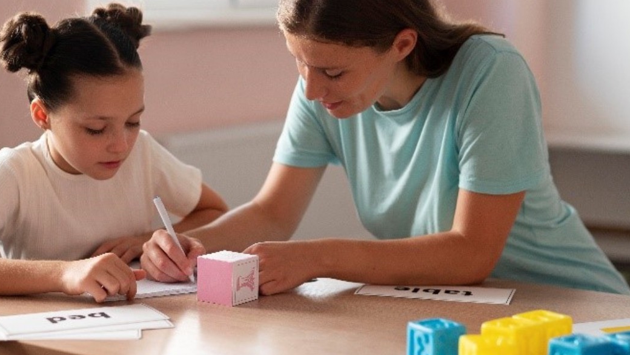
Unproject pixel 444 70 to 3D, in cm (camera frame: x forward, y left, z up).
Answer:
(190, -23, 19)

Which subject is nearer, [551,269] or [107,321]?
[107,321]

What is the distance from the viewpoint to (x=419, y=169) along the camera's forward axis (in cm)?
195

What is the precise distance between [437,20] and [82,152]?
2.17 feet

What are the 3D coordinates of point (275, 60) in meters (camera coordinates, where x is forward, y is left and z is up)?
(4.17, 0.15, 0.45)

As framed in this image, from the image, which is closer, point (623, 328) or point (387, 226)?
point (623, 328)

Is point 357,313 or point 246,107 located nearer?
point 357,313

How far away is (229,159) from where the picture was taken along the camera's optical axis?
3.70m

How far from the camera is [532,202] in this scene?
1941mm

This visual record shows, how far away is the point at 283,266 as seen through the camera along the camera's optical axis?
5.32 ft

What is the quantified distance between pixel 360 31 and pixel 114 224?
1.94 feet

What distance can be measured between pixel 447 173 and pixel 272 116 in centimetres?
234

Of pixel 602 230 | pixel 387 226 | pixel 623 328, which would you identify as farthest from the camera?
pixel 602 230

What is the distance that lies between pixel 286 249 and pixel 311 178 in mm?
488

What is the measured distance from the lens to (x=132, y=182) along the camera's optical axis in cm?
204

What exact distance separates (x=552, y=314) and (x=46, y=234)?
37.4 inches

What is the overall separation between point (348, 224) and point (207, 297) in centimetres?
295

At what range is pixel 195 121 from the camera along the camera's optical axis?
147 inches

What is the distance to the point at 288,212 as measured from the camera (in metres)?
2.11

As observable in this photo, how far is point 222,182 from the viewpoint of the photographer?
367cm

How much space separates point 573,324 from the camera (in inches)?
56.6

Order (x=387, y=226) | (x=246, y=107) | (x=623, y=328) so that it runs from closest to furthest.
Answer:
(x=623, y=328), (x=387, y=226), (x=246, y=107)

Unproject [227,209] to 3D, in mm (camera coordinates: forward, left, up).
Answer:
(2286, 187, -67)
